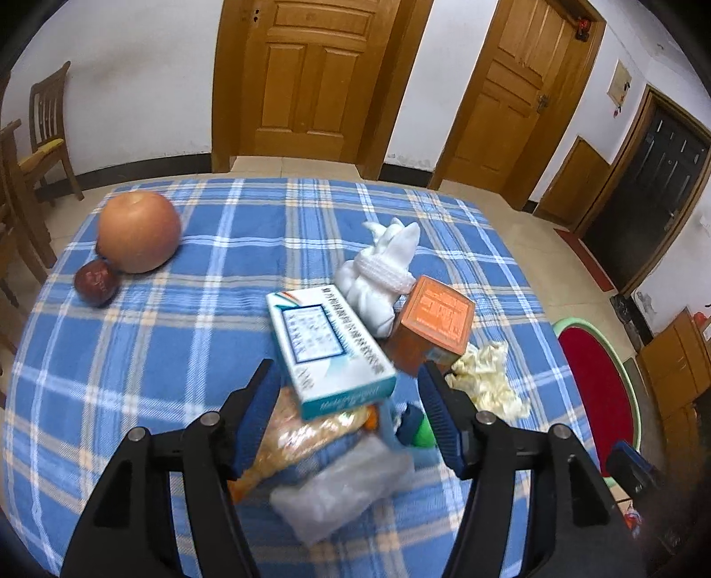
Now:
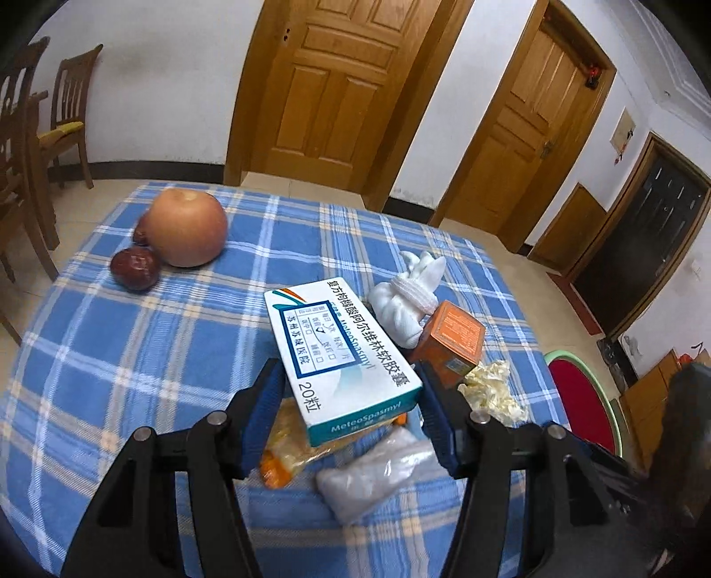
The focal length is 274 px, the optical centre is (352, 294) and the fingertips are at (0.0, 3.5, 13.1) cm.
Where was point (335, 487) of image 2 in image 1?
[291, 506]
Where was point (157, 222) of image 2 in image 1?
[105, 232]
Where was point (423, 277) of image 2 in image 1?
[390, 251]
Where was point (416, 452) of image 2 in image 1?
[381, 469]
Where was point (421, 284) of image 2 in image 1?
[387, 260]
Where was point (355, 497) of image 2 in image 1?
[313, 517]
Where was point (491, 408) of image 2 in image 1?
[486, 407]
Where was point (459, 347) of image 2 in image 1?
[439, 333]
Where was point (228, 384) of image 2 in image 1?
[184, 393]
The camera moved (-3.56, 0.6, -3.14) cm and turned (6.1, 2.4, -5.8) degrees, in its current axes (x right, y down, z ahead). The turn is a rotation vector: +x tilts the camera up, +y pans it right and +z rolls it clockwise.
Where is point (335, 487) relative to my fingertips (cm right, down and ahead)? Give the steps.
Same point in image 1: (291, 506)
Lens distortion: too large to triangulate
Estimated depth ≈ 11.3 cm
Right of the camera ≈ -0.9 cm
Down from the camera ≈ 9.7 cm
From the fingertips = (right, down, depth) − fingertips = (-0.9, 9.7, 11.3) − (0.0, 3.5, 13.1) = (-0.9, 6.2, -1.8) cm
Between the fingers? no
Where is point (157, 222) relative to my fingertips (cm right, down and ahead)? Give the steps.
Same point in image 1: (105, 232)
Lens distortion: too large to triangulate
Estimated depth ≈ 16.8 cm
Right of the camera ≈ -15.1 cm
Down from the camera ≈ -5.6 cm
From the fingertips = (right, down, depth) − fingertips = (-15.1, -5.6, 16.8) − (0.0, 3.5, 13.1) = (-15.1, -9.1, 3.7) cm
Between the fingers? no
